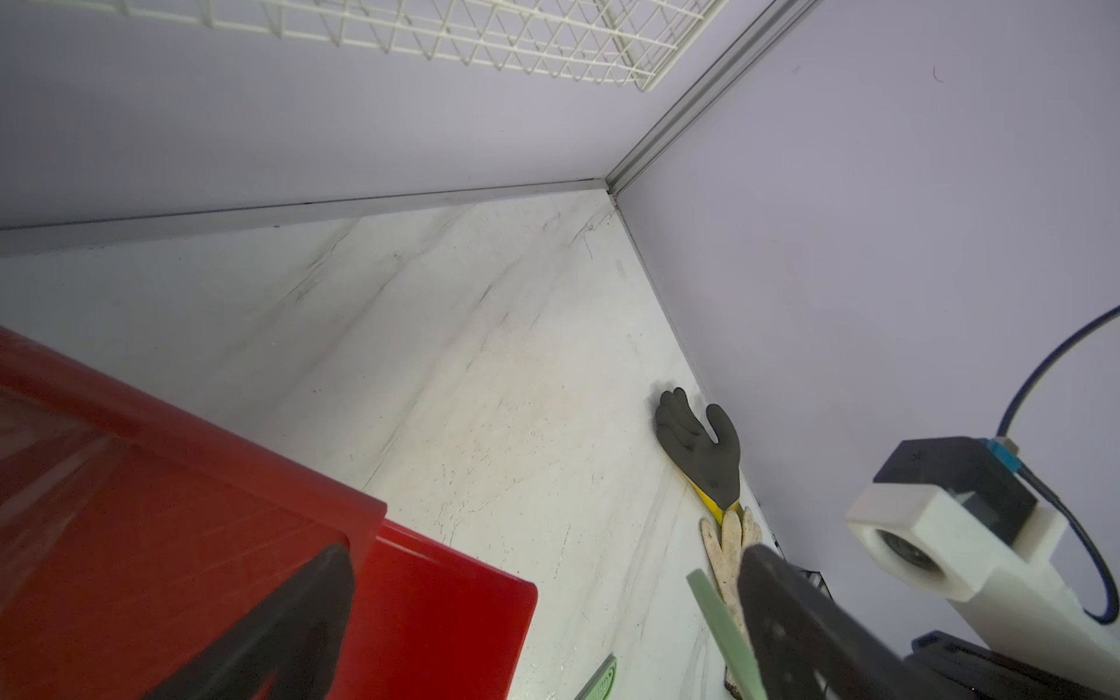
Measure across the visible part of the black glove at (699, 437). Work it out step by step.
Actual span ≈ 17.8 cm
Opposite edges: (662, 393), (739, 483)
Apparent span = √((739 − 662)² + (483 − 393)²) = 118 px
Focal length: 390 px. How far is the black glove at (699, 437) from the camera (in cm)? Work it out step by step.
Distance = focal length × actual span / apparent span = 390 × 17.8 / 118 = 58.8 cm
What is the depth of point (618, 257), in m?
0.638
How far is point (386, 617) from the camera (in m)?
0.204
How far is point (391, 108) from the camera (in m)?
0.358
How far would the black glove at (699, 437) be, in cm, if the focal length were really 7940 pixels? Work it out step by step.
Distance = focal length × actual span / apparent span = 7940 × 17.8 / 118 = 1197.7 cm
